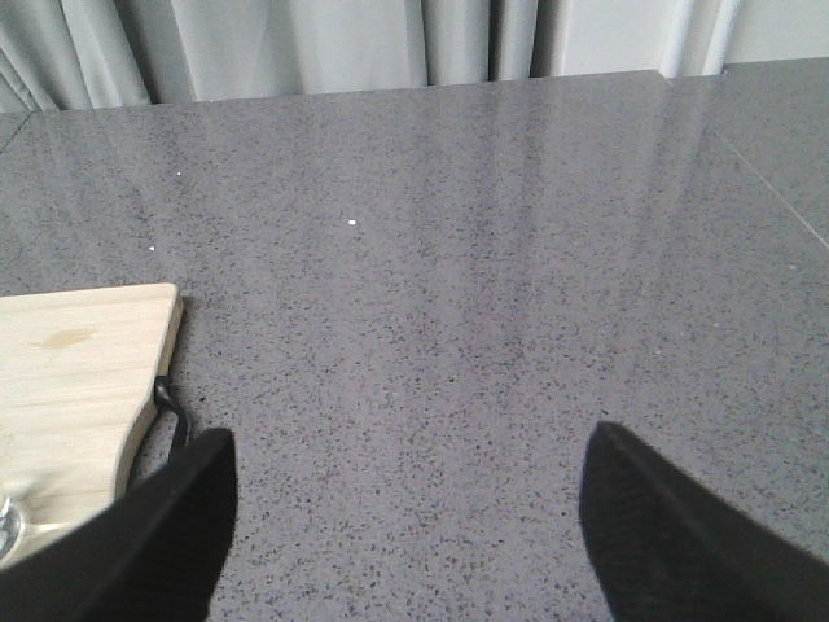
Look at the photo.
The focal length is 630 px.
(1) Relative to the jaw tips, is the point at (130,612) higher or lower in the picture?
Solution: lower
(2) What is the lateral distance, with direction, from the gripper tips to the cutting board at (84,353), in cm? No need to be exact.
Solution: left 20 cm
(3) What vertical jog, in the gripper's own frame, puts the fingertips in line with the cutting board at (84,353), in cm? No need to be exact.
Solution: down 9 cm
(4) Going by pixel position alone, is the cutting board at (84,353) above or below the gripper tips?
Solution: above
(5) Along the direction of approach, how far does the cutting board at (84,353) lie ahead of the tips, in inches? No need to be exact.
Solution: ~10 in
